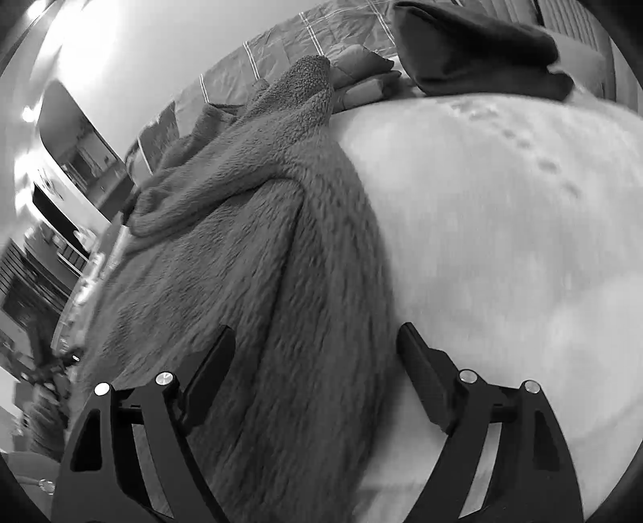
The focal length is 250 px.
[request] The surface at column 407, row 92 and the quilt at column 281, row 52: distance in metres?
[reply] Roughly 0.911 m in a straight line.
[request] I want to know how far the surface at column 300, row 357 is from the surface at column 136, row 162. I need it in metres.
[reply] roughly 1.869 m
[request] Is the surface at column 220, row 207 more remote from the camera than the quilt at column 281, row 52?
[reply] no
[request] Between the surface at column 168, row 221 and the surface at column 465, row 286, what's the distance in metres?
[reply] It's about 0.352 m.
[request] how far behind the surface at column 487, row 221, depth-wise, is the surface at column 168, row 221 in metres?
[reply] By about 0.192 m.
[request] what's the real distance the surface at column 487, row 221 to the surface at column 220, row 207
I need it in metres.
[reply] approx 0.254 m
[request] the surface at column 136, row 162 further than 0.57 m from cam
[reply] yes
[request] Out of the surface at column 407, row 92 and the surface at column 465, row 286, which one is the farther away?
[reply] My answer is the surface at column 407, row 92.
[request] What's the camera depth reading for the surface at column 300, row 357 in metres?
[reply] The camera is 0.110 m from the surface at column 300, row 357.
